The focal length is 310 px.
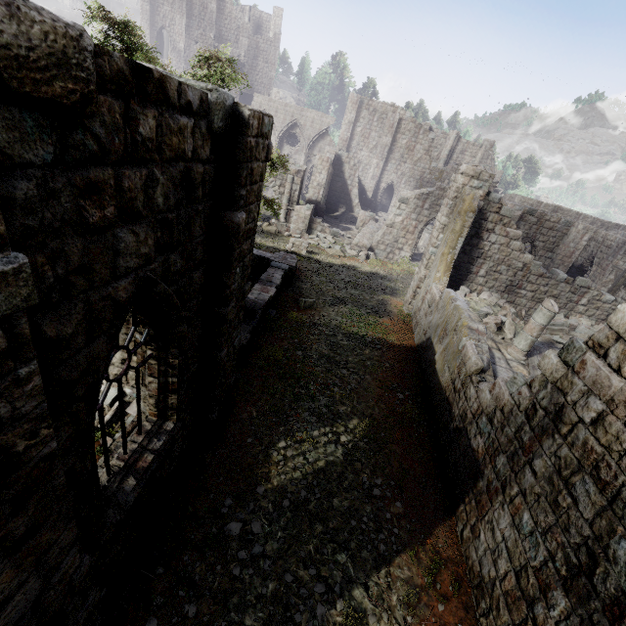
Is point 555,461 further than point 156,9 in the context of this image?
No

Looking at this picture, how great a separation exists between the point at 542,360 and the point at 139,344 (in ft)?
22.0

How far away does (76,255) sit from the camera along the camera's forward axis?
7.57 ft

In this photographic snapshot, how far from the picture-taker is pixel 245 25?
4859 centimetres

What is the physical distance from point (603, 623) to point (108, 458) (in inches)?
246

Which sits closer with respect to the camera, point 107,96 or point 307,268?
point 107,96

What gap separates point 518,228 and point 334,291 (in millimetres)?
15510

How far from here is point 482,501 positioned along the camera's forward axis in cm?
614

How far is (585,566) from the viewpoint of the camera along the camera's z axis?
12.8ft

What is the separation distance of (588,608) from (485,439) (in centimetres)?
304

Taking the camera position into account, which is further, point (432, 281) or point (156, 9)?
point (156, 9)

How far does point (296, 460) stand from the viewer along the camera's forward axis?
7.22 metres

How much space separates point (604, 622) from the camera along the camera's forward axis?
3.52 m

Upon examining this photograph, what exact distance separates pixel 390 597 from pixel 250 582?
240 centimetres

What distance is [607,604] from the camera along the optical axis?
3545 mm

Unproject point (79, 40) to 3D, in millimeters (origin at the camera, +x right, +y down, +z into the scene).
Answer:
(-1376, -1607, 1847)

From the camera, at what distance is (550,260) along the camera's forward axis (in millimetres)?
22969

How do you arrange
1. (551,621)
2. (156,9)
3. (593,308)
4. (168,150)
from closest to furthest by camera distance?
(168,150)
(551,621)
(593,308)
(156,9)

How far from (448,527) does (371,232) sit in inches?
880

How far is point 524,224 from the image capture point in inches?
875

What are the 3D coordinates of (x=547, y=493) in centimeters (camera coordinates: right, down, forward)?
(356, 274, 475)

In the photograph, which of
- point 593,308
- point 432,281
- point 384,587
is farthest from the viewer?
point 593,308

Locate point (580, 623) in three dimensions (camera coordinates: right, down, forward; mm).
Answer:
(3220, 3738, 3768)
